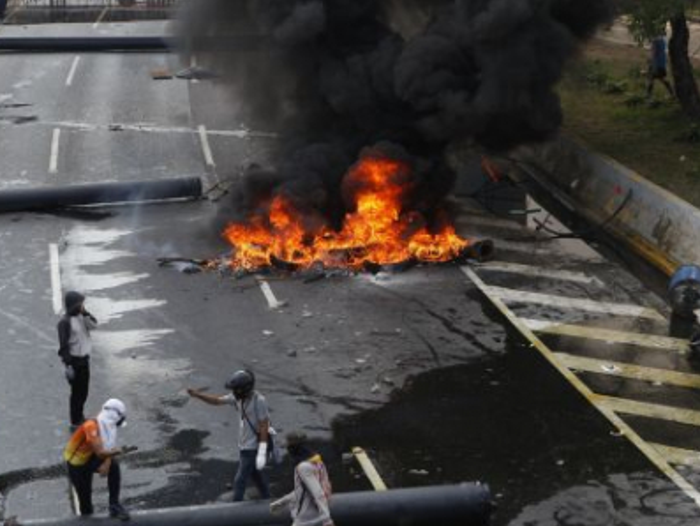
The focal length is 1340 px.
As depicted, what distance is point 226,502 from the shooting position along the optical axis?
12.9 metres

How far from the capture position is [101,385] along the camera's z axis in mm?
15733

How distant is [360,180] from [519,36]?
125 inches

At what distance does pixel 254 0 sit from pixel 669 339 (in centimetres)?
860

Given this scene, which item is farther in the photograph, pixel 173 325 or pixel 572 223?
pixel 572 223

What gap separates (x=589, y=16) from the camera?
2135 centimetres

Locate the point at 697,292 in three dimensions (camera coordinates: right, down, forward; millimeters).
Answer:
(4596, 385, 17863)

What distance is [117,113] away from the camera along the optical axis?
30274 millimetres

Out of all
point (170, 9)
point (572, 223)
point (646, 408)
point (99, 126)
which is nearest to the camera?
point (646, 408)

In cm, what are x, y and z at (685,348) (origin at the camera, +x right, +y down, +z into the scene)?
(422, 108, 1701)

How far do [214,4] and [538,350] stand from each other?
29.3 feet

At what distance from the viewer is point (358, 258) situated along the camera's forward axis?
1996 cm

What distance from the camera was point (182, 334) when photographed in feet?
57.0

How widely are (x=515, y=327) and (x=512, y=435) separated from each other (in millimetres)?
3377

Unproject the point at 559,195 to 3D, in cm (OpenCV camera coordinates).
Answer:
(383, -124, 2457)

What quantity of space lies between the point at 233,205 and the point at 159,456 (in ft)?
25.5

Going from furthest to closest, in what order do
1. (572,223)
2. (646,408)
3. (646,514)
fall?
(572,223)
(646,408)
(646,514)

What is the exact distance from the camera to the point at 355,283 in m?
19.3

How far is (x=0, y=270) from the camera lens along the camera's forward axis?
19.8 metres

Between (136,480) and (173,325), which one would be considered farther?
(173,325)

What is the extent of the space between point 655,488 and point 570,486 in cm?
82

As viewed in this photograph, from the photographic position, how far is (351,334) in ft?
56.9

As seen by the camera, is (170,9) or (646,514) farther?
(170,9)
